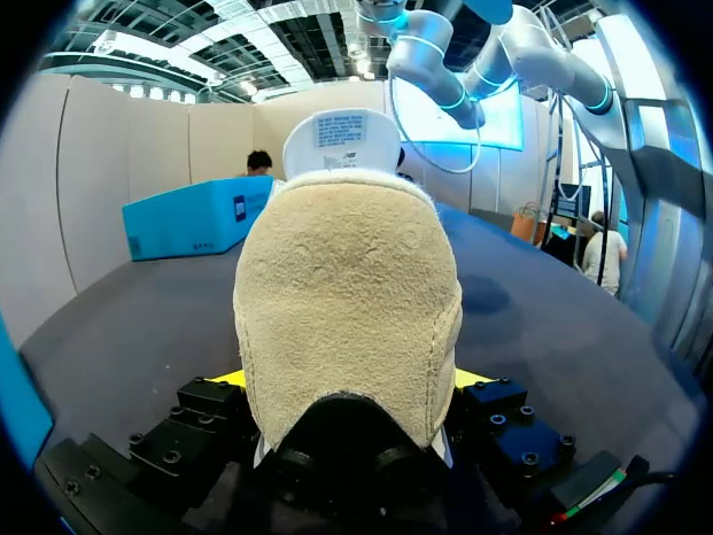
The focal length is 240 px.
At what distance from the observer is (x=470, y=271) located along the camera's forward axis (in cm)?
30.9

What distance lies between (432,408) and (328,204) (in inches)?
2.61

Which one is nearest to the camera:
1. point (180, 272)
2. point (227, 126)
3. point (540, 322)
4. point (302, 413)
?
point (302, 413)

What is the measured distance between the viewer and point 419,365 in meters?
0.062

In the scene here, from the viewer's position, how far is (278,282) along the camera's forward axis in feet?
0.205

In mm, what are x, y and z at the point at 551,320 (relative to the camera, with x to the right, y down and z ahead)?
(202, 53, 186)

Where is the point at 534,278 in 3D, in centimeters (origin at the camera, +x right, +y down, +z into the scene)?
(25.6, 1.4, 28.1)

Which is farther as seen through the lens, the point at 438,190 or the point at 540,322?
the point at 438,190

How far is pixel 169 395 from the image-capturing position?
114 millimetres

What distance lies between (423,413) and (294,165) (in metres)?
0.145

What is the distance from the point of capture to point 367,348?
6.1 centimetres

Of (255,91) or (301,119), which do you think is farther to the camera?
(255,91)

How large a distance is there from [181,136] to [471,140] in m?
2.632

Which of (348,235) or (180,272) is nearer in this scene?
(348,235)

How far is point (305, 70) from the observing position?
10.466ft

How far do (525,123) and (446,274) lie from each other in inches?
98.06

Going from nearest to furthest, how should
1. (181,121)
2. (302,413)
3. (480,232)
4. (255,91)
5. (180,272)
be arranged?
(302,413) < (180,272) < (480,232) < (181,121) < (255,91)

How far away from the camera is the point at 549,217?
89.7 centimetres

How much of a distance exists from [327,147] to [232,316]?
7.07 inches

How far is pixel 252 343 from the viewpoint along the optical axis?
6.4 centimetres

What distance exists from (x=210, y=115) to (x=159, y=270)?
2.490 metres

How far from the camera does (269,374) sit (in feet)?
0.204

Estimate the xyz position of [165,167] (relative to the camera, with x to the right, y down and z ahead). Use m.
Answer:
(-1.772, -0.957, 1.604)
